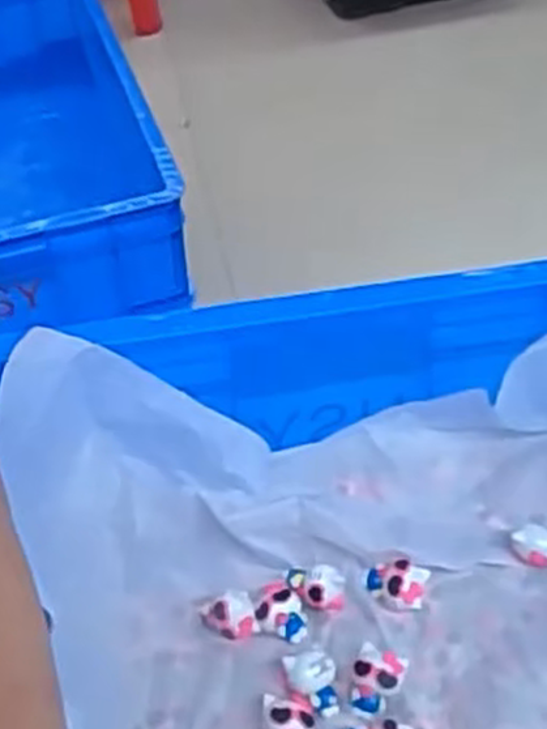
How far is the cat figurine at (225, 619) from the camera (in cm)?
51.8
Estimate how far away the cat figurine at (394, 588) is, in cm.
52.0
